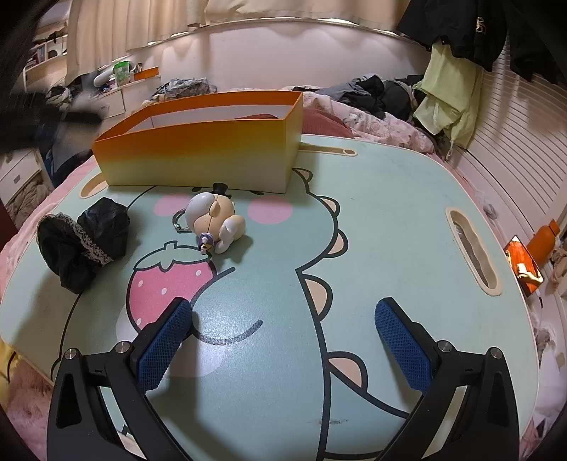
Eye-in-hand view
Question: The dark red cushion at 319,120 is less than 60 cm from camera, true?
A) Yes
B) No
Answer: A)

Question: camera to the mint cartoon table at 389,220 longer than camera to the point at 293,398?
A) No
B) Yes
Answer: B)

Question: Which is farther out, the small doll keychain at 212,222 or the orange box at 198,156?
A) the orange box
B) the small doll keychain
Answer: A)

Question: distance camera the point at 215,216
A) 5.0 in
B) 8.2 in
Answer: A)

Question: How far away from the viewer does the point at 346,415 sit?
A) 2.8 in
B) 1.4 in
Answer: A)

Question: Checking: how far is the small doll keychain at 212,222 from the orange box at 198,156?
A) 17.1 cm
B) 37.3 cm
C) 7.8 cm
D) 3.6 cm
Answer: C)

